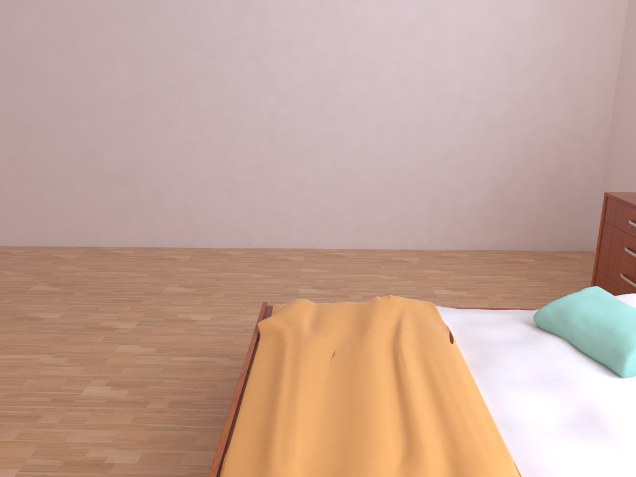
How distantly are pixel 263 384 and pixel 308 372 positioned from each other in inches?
5.7

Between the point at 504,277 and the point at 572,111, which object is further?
the point at 572,111

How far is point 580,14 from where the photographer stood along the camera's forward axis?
3635 mm

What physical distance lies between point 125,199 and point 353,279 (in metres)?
1.83

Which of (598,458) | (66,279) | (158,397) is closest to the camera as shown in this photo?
(598,458)

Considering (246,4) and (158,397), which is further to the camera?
(246,4)

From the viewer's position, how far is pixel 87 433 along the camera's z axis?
1.98 metres

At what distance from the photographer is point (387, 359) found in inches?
71.5

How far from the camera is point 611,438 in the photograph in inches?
56.7

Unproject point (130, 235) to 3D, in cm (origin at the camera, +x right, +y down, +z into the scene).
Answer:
(-141, -2, 414)

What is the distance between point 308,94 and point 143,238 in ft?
5.33

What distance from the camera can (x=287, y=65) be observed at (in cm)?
377

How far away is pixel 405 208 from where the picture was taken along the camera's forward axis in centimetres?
403

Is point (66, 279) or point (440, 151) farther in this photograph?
point (440, 151)

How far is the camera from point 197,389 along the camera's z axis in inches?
89.0

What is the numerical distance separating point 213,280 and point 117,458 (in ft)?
5.58

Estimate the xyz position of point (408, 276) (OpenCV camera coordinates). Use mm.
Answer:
(582, 246, 3549)

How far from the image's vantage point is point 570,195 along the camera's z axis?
3971 millimetres

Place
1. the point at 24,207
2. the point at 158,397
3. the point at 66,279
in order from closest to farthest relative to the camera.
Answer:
the point at 158,397
the point at 66,279
the point at 24,207

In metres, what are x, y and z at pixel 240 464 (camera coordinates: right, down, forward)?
(-0.19, 0.56, 1.35)

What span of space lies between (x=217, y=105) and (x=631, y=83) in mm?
2750

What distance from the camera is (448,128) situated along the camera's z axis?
386 centimetres

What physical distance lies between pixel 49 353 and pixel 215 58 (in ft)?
7.26
